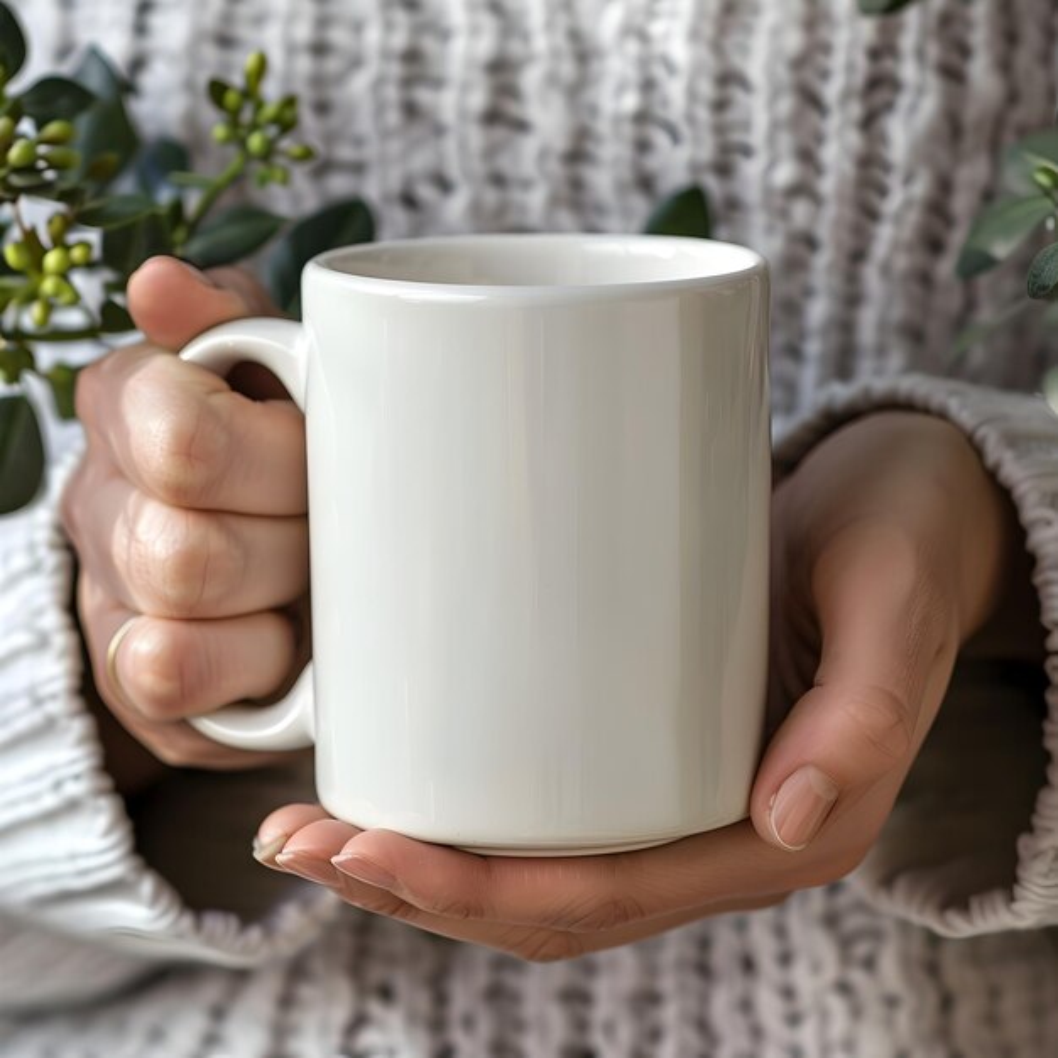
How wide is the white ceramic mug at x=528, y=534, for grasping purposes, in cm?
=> Approx. 8.1 cm
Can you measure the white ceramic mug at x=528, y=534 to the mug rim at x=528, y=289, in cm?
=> Approx. 4.3 cm
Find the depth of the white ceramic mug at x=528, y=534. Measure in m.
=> Approx. 0.384 m
